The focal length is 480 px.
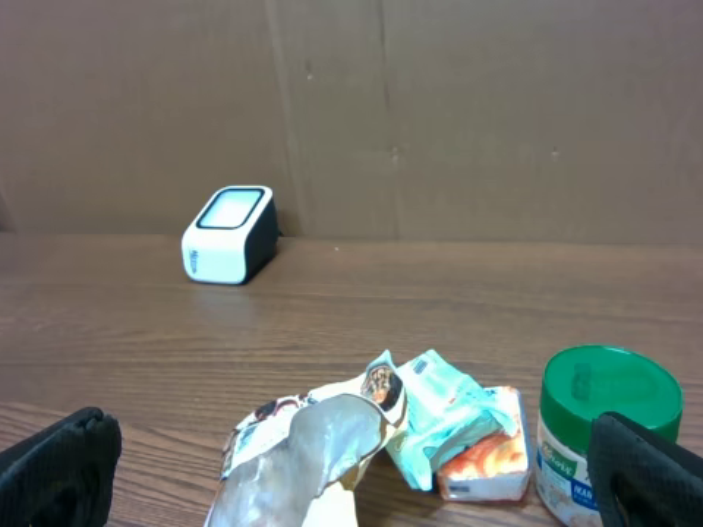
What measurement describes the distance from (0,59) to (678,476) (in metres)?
0.985

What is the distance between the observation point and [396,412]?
28.6cm

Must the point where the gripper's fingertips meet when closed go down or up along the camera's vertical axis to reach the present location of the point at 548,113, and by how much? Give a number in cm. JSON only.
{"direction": "up", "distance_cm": 20.6}

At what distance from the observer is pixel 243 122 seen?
661 millimetres

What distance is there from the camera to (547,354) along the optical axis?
1.293ft

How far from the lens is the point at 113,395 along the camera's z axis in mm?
412

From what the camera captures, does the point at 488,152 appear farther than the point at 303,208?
No

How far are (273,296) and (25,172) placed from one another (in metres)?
0.610

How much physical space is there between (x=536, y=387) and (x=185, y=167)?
0.591m

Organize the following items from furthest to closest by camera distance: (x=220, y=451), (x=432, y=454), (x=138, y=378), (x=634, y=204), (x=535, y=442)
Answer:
1. (x=634, y=204)
2. (x=138, y=378)
3. (x=220, y=451)
4. (x=535, y=442)
5. (x=432, y=454)

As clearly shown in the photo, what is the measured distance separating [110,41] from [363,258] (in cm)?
48.0

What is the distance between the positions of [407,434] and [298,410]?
75 millimetres

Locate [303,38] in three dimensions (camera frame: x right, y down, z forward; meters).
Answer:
(-0.058, -0.279, 0.587)

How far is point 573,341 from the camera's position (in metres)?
0.407

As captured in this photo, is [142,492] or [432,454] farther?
[142,492]

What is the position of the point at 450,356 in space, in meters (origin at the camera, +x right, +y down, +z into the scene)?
(0.086, 0.080, 0.410)

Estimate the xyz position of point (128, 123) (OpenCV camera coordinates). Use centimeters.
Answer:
(-34.1, -21.4, 72.9)

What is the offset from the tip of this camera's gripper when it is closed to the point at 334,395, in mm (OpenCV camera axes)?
(-12, 48, 202)

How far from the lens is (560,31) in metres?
0.497

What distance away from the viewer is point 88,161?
0.789 m

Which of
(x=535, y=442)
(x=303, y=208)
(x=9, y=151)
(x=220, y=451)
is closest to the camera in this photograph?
(x=535, y=442)

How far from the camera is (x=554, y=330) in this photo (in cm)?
42.5

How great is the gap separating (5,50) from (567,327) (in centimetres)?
89.8

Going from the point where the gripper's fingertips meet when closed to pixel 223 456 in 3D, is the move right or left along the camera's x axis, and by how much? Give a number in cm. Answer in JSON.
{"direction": "left", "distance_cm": 9.1}

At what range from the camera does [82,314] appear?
0.556 m

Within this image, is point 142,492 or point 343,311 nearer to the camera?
point 142,492

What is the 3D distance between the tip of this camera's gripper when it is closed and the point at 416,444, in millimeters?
188
